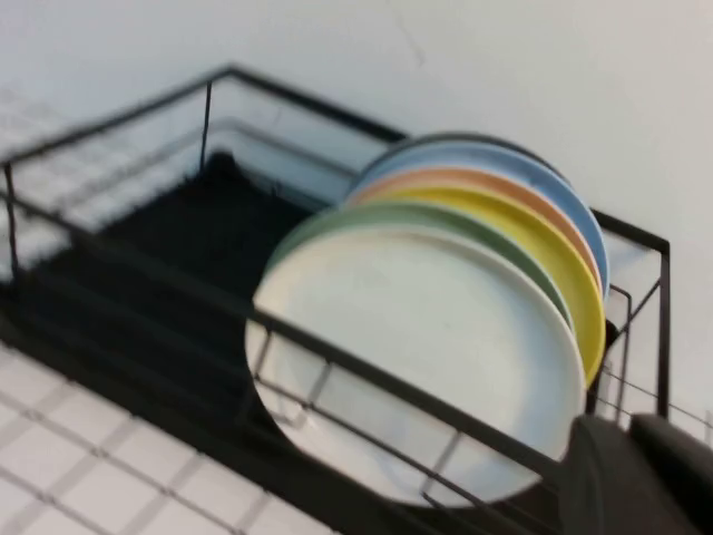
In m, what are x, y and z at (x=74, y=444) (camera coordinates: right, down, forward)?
(-0.167, 0.104, 0.415)

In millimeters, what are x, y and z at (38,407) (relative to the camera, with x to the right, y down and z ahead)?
(-197, 84, 433)

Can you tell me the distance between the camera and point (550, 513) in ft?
1.495

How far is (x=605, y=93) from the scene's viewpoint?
509 millimetres

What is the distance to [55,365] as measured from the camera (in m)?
0.456

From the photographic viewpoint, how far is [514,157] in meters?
0.450

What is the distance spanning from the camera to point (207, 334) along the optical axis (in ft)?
1.637

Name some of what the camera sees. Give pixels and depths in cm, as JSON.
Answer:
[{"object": "plate", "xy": [418, 357], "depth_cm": 39.0}]

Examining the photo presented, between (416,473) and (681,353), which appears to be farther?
(681,353)

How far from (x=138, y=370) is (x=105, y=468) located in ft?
0.224

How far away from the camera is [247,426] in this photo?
1.408 ft

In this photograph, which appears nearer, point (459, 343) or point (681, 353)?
point (459, 343)

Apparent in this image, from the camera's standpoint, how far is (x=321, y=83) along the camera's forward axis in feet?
1.942

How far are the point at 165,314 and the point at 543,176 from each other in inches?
11.33

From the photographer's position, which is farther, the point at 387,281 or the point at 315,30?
the point at 315,30

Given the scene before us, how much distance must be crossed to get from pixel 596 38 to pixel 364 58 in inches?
7.14

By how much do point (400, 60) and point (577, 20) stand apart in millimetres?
139

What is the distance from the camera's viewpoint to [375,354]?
0.395m
